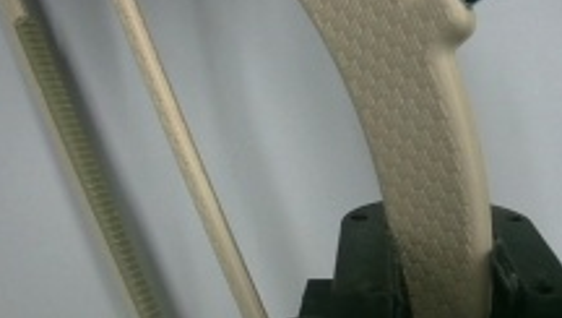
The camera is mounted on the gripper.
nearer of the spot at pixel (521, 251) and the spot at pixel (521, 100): The spot at pixel (521, 251).
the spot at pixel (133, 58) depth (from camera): 0.194 m.
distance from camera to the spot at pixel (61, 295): 0.174 m.
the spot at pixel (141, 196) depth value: 0.183 m.
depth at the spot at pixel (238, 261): 0.177 m.
